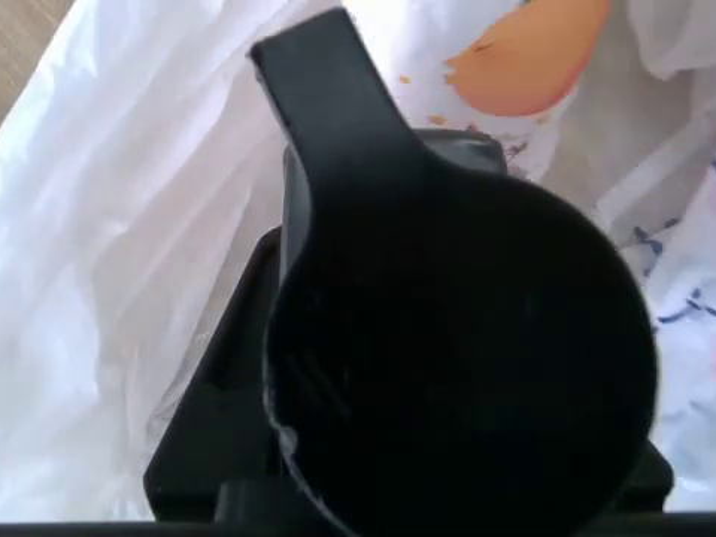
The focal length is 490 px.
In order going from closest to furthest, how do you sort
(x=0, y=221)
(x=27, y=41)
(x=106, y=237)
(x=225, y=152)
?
(x=0, y=221) → (x=106, y=237) → (x=225, y=152) → (x=27, y=41)

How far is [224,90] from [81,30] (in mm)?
51

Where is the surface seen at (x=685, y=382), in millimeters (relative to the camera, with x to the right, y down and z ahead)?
(80, 28, 124)

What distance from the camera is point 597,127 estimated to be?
0.183m

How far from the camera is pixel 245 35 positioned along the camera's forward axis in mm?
164

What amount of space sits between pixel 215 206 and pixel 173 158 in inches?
1.40

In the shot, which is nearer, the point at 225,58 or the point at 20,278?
the point at 20,278

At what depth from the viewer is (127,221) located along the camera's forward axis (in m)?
0.168

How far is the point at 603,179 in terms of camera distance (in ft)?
0.619

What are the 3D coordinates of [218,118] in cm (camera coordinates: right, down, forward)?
(-5.2, -5.6, 18.0)

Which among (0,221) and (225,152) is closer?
(0,221)

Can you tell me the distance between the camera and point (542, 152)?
16.6 cm

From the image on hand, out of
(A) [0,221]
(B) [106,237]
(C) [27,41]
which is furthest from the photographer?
(C) [27,41]

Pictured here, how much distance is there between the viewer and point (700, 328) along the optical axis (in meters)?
0.124

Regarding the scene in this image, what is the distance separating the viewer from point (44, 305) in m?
0.145

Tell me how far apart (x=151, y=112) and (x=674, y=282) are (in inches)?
6.33

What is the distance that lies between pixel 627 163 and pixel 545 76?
8.0 cm

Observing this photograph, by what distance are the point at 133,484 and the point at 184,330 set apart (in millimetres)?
62

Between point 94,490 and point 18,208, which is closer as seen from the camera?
point 18,208

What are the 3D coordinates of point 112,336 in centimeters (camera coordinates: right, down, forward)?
(-8.7, 2.4, 16.8)

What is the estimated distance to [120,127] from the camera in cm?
14.9

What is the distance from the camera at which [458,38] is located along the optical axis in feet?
0.354

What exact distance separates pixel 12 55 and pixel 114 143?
0.221 meters
